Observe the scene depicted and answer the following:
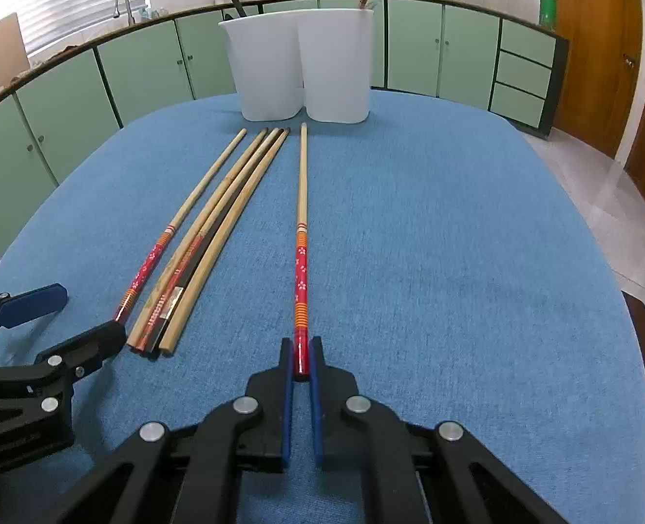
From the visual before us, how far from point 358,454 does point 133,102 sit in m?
1.62

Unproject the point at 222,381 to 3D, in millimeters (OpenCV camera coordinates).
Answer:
(-42, 51, 116)

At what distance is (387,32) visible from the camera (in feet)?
4.84

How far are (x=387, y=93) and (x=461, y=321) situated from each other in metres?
0.34

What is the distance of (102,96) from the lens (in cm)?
92.9

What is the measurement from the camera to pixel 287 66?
250mm

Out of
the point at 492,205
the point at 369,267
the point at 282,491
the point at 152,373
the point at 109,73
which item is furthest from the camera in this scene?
the point at 109,73

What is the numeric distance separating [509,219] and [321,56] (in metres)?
0.21

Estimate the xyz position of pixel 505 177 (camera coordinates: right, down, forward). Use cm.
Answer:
(16.0, -7.4, 21.7)

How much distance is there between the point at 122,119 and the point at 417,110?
142.0cm

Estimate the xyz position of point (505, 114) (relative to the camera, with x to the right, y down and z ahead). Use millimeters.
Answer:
(1217, -976, 1517)

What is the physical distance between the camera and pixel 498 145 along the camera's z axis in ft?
0.85

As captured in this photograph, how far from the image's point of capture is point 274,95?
0.895 ft

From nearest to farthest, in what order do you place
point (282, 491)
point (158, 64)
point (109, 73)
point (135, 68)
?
point (282, 491) < point (109, 73) < point (135, 68) < point (158, 64)

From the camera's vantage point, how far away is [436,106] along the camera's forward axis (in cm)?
32.7

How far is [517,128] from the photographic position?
1.54m

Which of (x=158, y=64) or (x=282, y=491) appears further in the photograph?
(x=158, y=64)

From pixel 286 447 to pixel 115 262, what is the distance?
0.17 meters

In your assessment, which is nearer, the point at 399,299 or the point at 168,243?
the point at 399,299

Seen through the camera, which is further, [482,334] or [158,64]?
[158,64]

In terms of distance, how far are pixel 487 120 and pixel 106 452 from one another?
46.7cm

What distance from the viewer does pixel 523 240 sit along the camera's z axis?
0.548 feet

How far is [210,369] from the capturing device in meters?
0.12
